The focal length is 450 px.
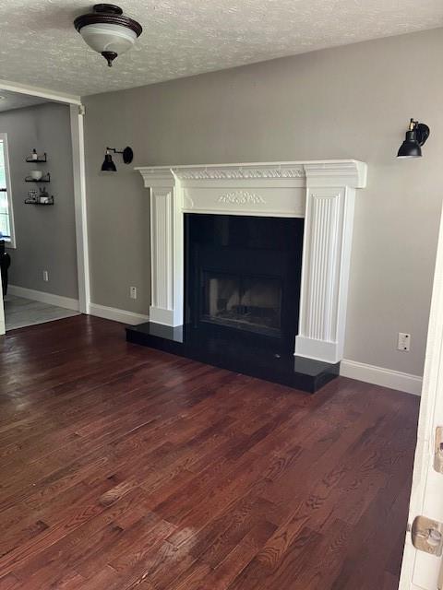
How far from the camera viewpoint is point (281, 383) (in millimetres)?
3295

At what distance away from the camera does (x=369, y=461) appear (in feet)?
7.75

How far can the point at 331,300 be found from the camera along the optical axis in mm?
3328

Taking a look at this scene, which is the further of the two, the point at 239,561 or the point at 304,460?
the point at 304,460

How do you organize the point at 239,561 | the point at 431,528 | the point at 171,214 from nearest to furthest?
the point at 431,528 < the point at 239,561 < the point at 171,214

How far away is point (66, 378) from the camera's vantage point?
3.39 m

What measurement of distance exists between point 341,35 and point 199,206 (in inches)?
66.5

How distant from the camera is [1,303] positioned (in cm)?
443

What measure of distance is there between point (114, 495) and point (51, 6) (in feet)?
8.67

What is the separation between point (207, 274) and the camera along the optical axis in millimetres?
4180

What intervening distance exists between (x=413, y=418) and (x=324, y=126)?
2.11 metres

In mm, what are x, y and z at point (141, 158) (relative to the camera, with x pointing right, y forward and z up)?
(-783, 4418, 1343)

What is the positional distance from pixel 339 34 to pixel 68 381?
3.03 meters

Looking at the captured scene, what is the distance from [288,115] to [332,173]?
663 mm

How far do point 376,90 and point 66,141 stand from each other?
137 inches

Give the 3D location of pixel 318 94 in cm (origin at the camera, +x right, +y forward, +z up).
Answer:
(71, 327, 146)

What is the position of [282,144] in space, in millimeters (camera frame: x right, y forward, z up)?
(476, 3498, 1171)

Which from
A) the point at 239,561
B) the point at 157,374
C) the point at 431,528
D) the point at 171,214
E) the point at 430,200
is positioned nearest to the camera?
the point at 431,528

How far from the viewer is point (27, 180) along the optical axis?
5.57 m

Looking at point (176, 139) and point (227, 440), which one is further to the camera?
point (176, 139)

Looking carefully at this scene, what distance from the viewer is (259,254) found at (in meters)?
3.75

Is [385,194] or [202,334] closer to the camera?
[385,194]

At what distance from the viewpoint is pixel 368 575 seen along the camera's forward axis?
1.65 metres
